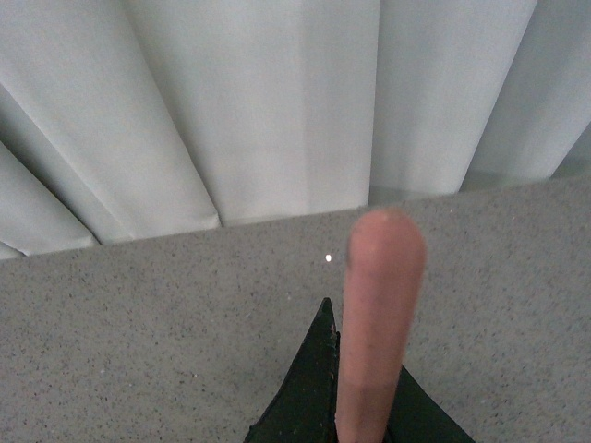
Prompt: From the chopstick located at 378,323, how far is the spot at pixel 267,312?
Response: approx 12.1 inches

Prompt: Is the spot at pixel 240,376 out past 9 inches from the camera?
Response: Yes

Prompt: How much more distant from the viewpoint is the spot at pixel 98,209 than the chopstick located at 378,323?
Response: Depth difference is 12.9 inches.

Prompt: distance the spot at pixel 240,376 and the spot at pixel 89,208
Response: They're about 9.2 inches apart.

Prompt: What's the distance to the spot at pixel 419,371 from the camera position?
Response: Looks like 12.2 inches.

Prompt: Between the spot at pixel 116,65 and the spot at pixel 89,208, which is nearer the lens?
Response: The spot at pixel 116,65 sits closer.

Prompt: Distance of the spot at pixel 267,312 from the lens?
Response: 13.8 inches.

